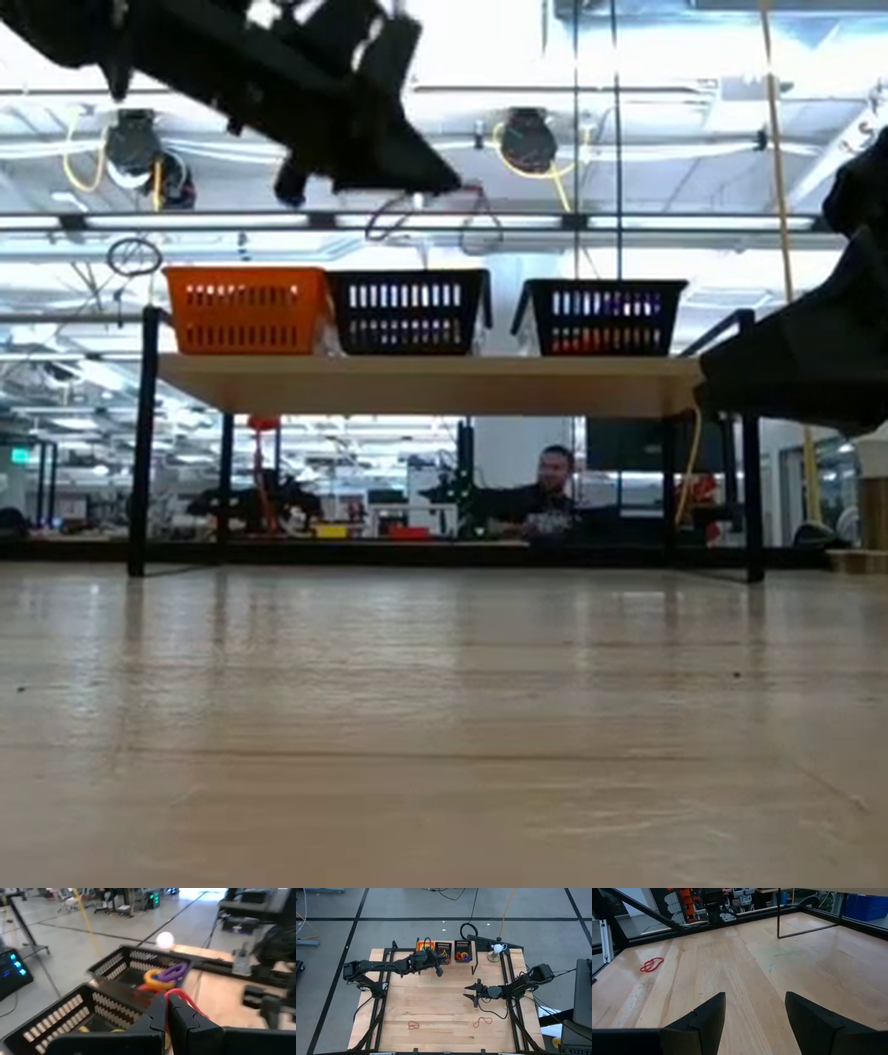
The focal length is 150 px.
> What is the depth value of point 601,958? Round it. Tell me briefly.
Maybe 20 in.
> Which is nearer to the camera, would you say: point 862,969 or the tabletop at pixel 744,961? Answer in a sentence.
Point 862,969 is closest.
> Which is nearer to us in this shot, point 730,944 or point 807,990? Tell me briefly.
Looks like point 807,990.
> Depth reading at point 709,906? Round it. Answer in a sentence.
It's roughly 23 in from the lens.
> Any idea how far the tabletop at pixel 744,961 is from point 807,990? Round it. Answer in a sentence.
It's about 6 in.
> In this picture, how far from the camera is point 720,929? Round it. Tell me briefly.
Looks like 23 in.
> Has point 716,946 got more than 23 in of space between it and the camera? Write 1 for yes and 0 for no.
0
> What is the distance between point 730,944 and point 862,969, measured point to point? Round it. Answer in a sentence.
My estimate is 13 in.
